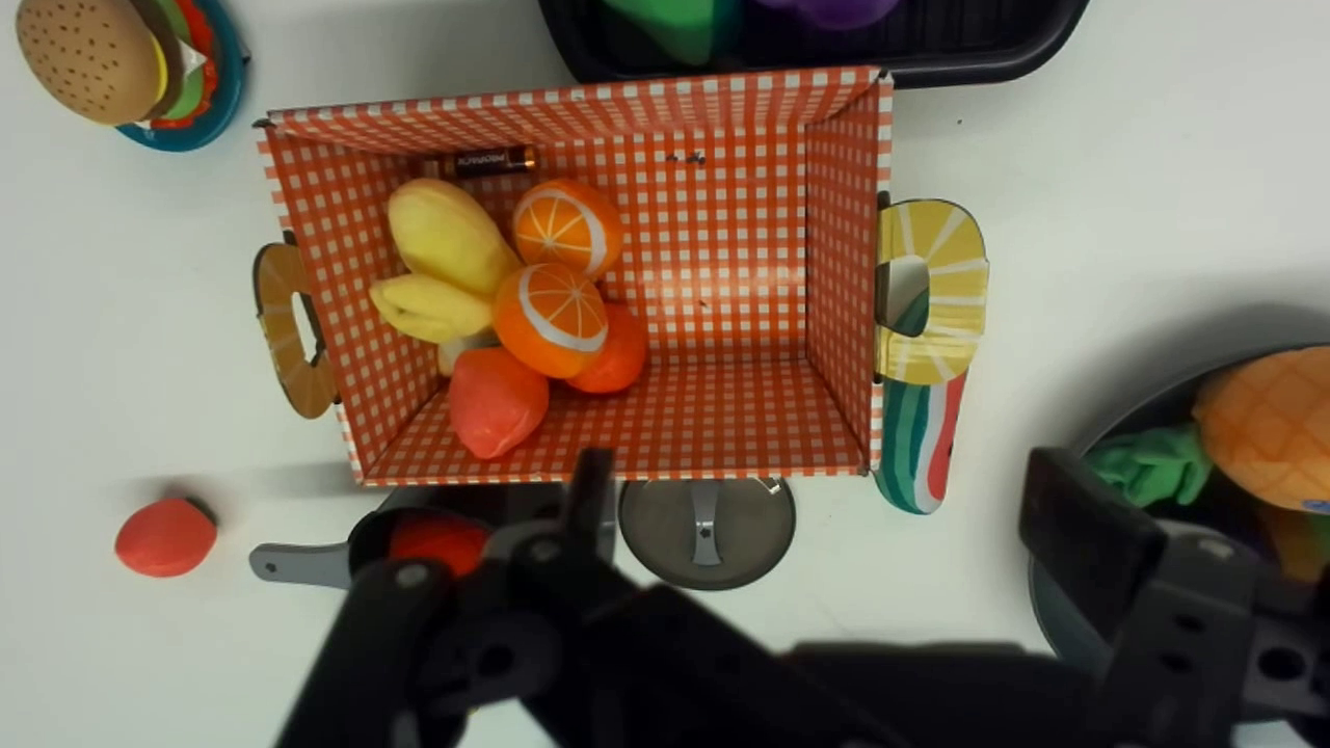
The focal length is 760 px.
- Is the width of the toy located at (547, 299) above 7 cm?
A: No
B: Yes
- A
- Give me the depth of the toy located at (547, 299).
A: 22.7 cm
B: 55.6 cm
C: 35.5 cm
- C
